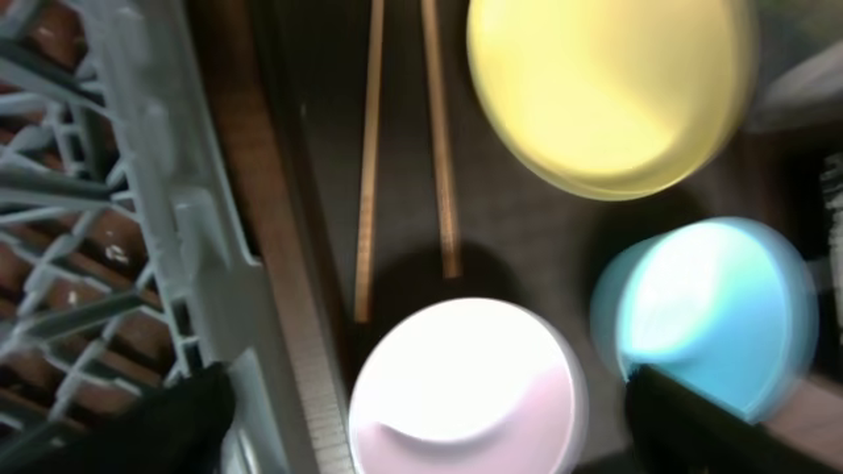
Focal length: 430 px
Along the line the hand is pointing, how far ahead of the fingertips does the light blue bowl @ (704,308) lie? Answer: Roughly 6.6 inches.
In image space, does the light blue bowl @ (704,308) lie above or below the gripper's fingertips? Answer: In the image, the light blue bowl @ (704,308) is above the gripper's fingertips.
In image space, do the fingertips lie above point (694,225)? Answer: No.
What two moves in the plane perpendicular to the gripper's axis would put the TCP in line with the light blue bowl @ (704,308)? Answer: The alignment correction needed for the light blue bowl @ (704,308) in the gripper's own frame is 7.5 inches right and 3.9 inches down.
